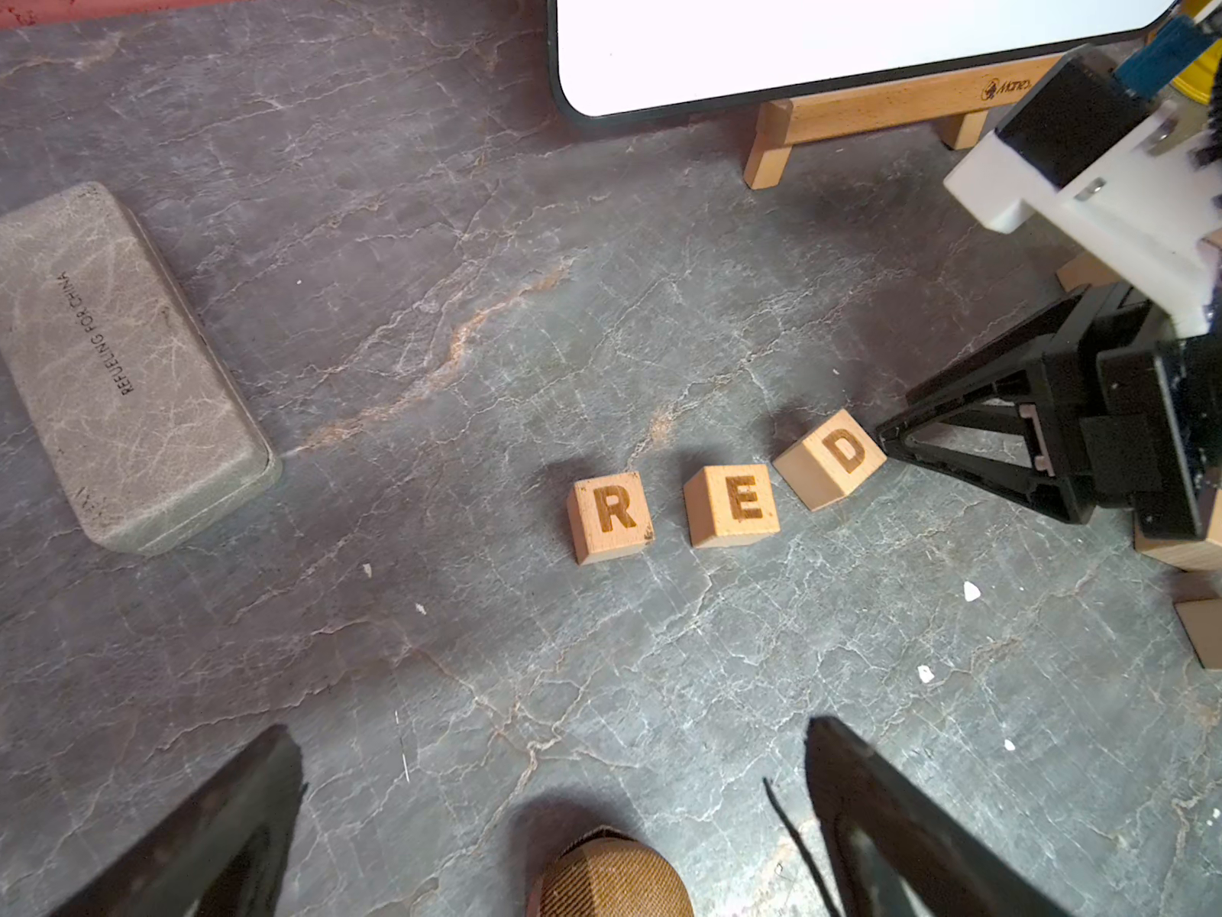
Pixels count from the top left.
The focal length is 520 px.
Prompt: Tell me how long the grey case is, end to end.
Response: ~16.2 cm

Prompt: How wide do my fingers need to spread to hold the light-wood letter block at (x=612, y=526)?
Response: ~3.3 cm

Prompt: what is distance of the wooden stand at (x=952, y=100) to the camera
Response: ~29.2 cm

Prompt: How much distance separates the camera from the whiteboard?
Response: ~24.4 cm

